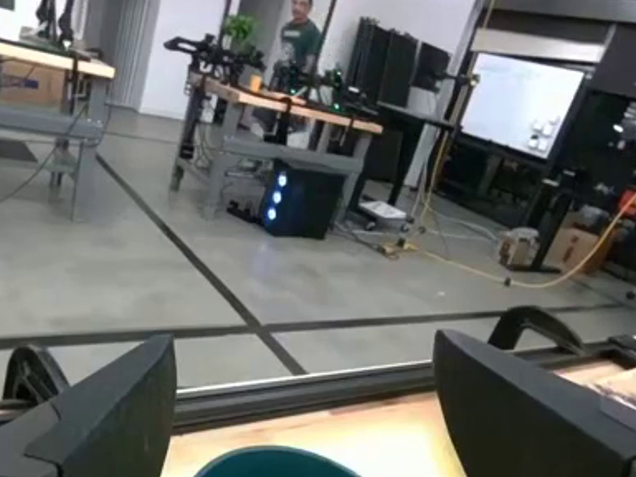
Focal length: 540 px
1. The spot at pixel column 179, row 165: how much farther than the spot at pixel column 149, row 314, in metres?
1.60
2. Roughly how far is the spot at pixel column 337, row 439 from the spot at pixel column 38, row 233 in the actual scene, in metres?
2.39
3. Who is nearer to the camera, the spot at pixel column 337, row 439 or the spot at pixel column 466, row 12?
spot at pixel column 337, row 439
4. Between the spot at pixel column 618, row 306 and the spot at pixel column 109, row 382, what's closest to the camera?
spot at pixel column 109, row 382
